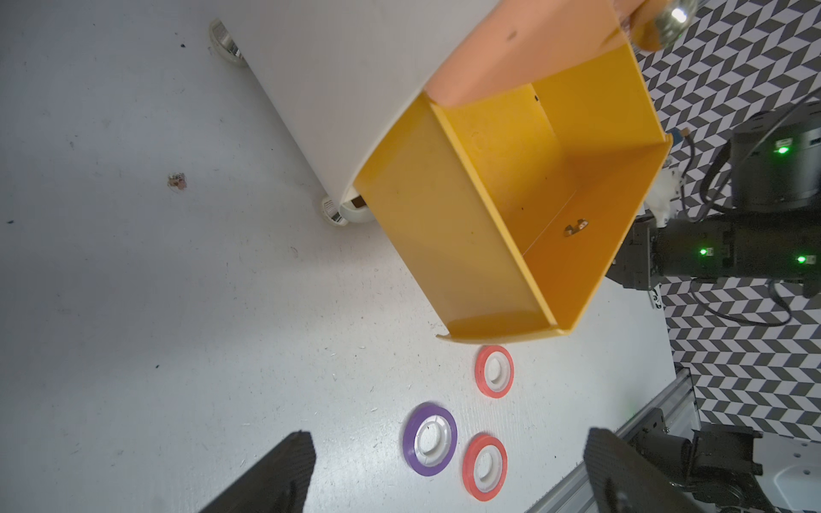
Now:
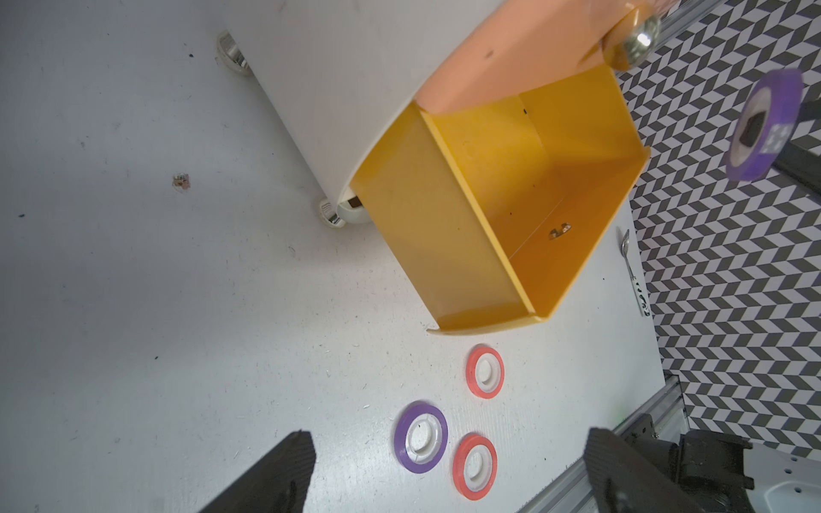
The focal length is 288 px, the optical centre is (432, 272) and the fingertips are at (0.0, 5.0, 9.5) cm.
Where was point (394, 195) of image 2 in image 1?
[400, 193]
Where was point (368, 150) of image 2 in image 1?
[372, 148]
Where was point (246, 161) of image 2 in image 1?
[244, 158]
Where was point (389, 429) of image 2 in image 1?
[397, 432]
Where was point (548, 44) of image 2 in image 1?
[577, 22]
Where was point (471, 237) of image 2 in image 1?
[487, 243]
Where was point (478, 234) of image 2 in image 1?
[494, 236]
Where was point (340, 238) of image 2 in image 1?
[344, 237]
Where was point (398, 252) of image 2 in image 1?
[404, 253]
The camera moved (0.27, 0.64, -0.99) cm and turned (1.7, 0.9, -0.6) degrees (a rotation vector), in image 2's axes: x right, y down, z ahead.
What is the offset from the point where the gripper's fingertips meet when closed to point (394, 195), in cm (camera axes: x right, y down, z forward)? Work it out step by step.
Same point in image 1: (400, 193)
Lens distortion: small
Corrected for the turn = (400, 193) rotated by (-1.7, -0.9, 0.6) degrees = (396, 202)
Shift in y = 202 - 195 = 7 px, too small to triangulate
Estimated depth ≈ 13.3 cm
Right of the camera ≈ -1.8 cm
Down from the camera ≈ -3.4 cm
Offset = (right, down, depth) - fingertips = (-1.8, -3.4, 13.3) - (0.0, 5.0, 9.5) = (-1.8, -8.4, 3.8) cm
If I closed now, would that point be between the fingertips? no
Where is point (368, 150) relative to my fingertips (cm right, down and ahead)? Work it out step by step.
Same point in image 1: (372, 148)
Lens distortion: small
Corrected for the turn = (372, 148) rotated by (-1.7, -0.9, 0.6) degrees = (369, 157)
Shift in y = 157 - 150 = 7 px, too small to triangulate
Estimated depth ≈ 11.6 cm
Right of the camera ≈ -2.6 cm
Down from the camera ≈ -4.6 cm
Offset = (right, down, depth) - fingertips = (-2.6, -4.6, 11.6) - (0.0, 5.0, 9.5) = (-2.6, -9.6, 2.1) cm
If I closed now, would that point be between the fingertips? no
